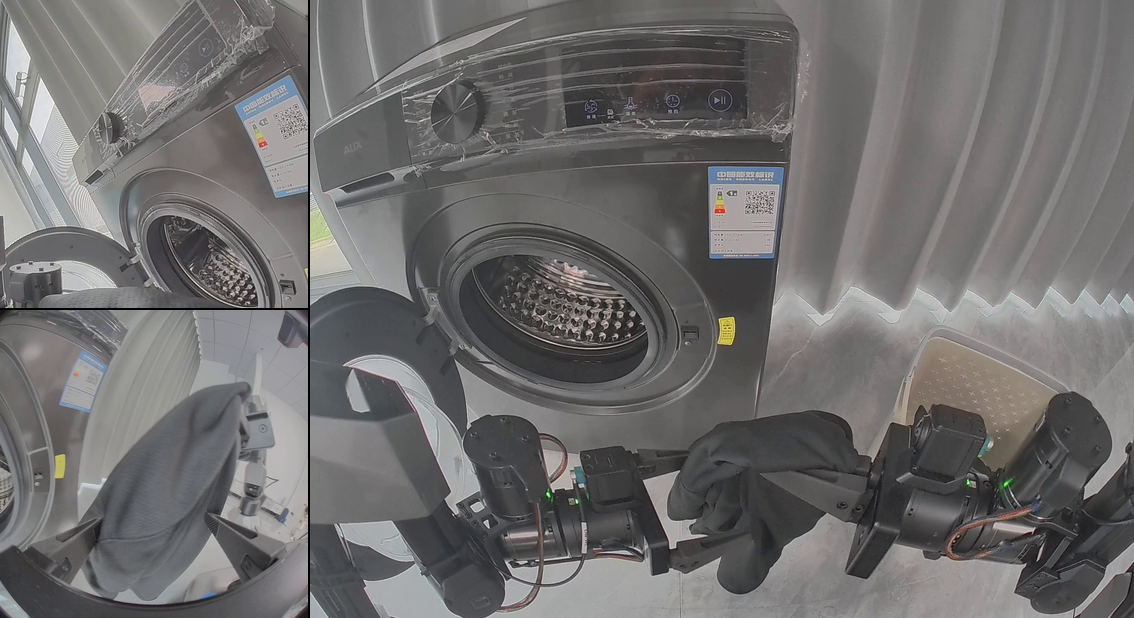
> Please give distance of point (x=108, y=215) from point (x=105, y=54).
(A) 124.8cm
(B) 71.6cm
B
> Tell me how much more distant point (x=94, y=44) is than point (x=145, y=10).
(A) 9.2cm
(B) 20.0cm
(C) 4.3cm
(D) 2.0cm
B
> which one closer to camera, point (x=293, y=186) or point (x=105, y=54)?
(A) point (x=105, y=54)
(B) point (x=293, y=186)
B
> Estimate the distance that separates point (x=293, y=186) and point (x=145, y=10).
(A) 80.3cm
(B) 50.2cm
A
> am i right that point (x=108, y=215) is further from camera than point (x=265, y=88)
(A) Yes
(B) No
A
> Is point (x=101, y=46) at less than 180cm from the camera?
(A) Yes
(B) No
A
> Estimate how far point (x=101, y=46) lies from point (x=265, y=88) in the physical scene.
(A) 91.7cm
(B) 399.1cm
(C) 832.7cm
(D) 191.3cm
A
